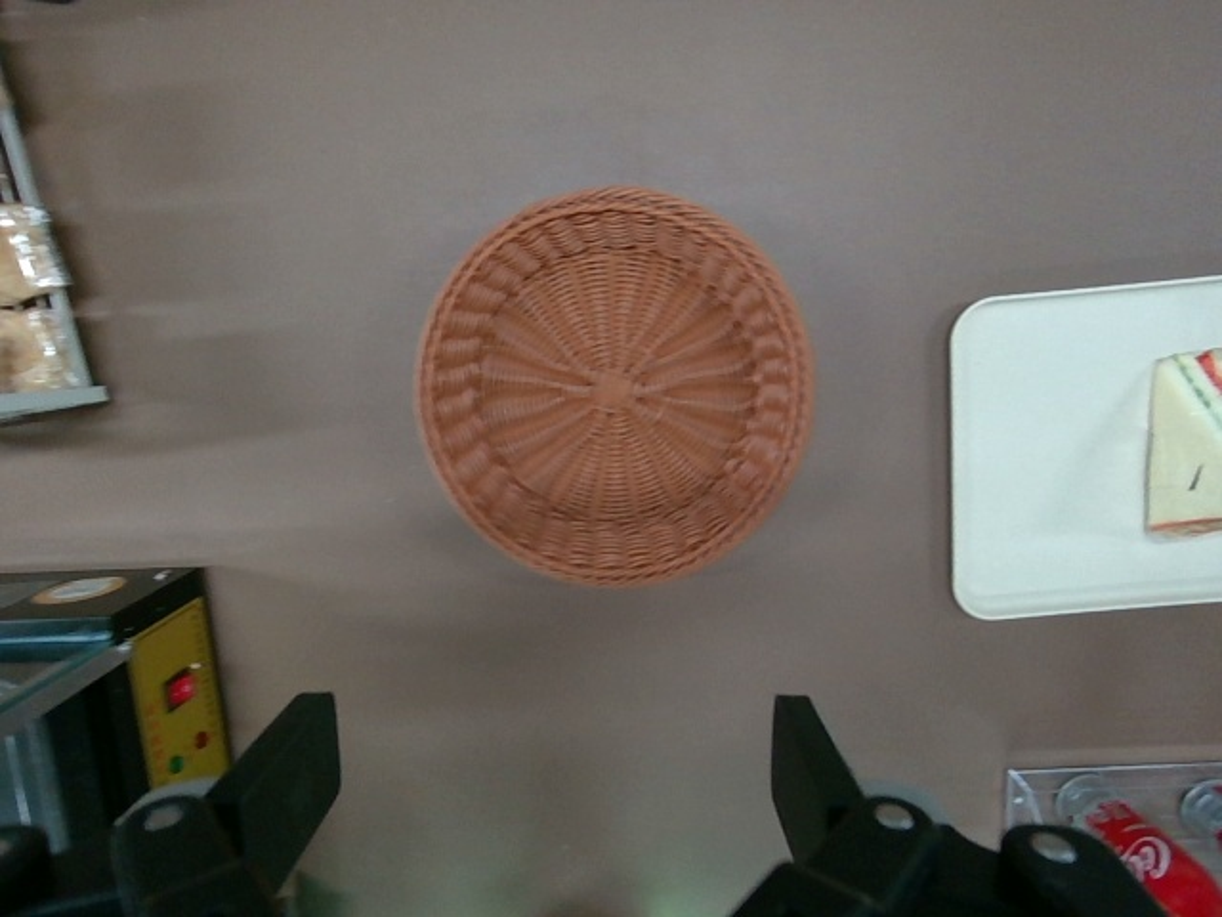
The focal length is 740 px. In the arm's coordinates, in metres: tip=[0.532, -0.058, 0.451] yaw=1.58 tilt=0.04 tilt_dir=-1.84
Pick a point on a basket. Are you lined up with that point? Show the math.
Basket: at (615, 383)
Where the gripper would land: (619, 450)
Offset right in the picture ≈ -0.003 m
Offset up in the picture ≈ 0.054 m
Picture right, in the arm's axes = (cos(yaw), sin(yaw)) = (cos(1.58), sin(1.58)) = (-0.009, 1.000)
Picture up, in the arm's axes = (-sin(yaw), cos(yaw)) = (-1.000, -0.009)
Move = offset right × picture right + offset up × picture up = -0.003 × (-0.009, 1.000) + 0.054 × (-1.000, -0.009) = (-0.054, -0.003) m
Goal = tip + move = (0.532, -0.058) + (-0.054, -0.003) = (0.478, -0.061) m
Length of the move = √((-0.054)² + (-0.003)²) = 0.054 m
Lined up (within 0.02 m)? 0.054 ≥ 0.02, so no
